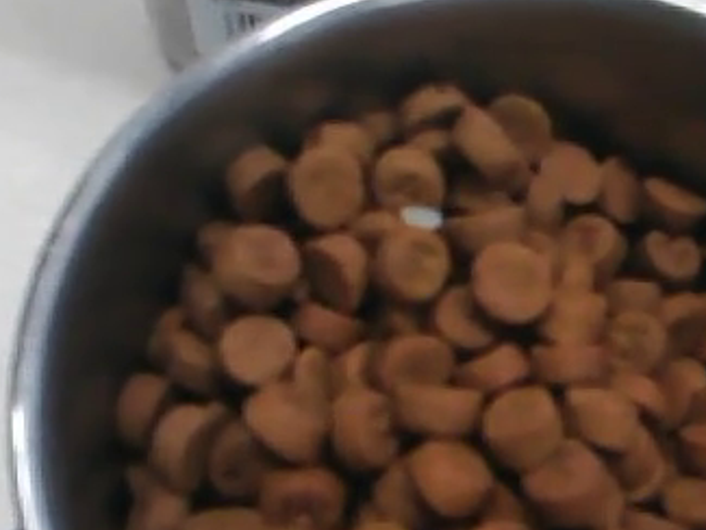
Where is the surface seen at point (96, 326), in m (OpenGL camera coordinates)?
(-0.022, -0.005, -0.097)

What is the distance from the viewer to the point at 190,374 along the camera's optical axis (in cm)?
10.2

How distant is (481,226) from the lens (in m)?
0.107

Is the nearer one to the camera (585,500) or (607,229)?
(585,500)

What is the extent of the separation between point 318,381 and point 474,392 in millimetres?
15

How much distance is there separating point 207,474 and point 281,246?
0.023m

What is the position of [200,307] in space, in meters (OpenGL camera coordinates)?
(-0.014, -0.004, -0.105)

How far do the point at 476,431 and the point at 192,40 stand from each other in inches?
4.30

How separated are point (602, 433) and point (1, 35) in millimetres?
152

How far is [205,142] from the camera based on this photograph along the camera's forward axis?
104 millimetres

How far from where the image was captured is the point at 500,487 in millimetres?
94

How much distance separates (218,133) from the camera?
10.5 centimetres

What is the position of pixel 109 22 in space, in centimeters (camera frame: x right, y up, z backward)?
(-4.5, 4.5, -21.0)

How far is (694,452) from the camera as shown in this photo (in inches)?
3.88

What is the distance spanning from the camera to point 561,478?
91 mm

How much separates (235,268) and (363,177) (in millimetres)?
17

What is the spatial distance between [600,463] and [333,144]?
42 millimetres

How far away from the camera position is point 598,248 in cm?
11.0

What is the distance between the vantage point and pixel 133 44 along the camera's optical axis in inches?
8.17
